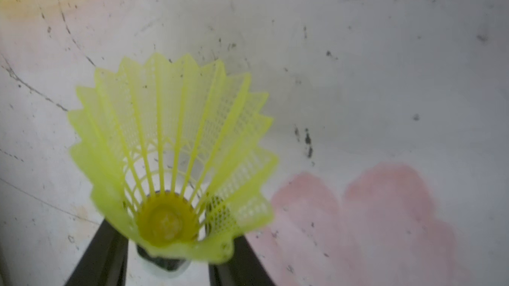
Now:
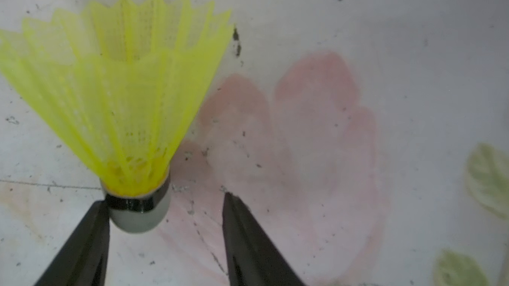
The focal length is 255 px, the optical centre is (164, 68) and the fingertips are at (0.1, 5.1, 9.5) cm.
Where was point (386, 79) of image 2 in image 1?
[467, 198]
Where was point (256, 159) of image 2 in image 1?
[323, 248]
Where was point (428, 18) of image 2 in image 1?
out of view
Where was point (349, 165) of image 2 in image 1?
[423, 271]
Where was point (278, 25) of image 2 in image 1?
[349, 135]
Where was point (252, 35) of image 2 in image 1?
[324, 141]
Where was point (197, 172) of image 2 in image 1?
[267, 250]
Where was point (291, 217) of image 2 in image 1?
out of view
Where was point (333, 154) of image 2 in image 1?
[405, 258]
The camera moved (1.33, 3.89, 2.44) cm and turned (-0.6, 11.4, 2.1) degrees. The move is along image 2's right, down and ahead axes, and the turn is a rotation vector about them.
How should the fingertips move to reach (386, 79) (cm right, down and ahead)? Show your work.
Match in image 1: (467, 198)
Lens distortion: small, but non-square pixels can throw off triangulation
Depth by eye ≈ 9.9 cm
Right of the camera = (x - centre x) · depth / focal length = (386 - 164) · 9.9 / 255 = 8.6 cm
Down from the camera = (y - centre y) · depth / focal length = (79 - 68) · 9.9 / 255 = 0.4 cm
Offset = (right, down, depth) - fingertips = (8.6, 0.4, 9.9) - (0.1, 5.1, 9.5) = (8.5, -4.7, 0.4) cm
Between the fingers? no
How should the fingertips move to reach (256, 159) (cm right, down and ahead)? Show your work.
Match in image 1: (323, 248)
Lens distortion: small, but non-square pixels can throw off triangulation
Depth by eye ≈ 10.7 cm
Right of the camera ≈ 3.9 cm
Down from the camera ≈ 3.6 cm
Offset = (right, down, depth) - fingertips = (3.9, 3.6, 10.7) - (0.1, 5.1, 9.5) = (3.8, -1.5, 1.2) cm
Between the fingers? no
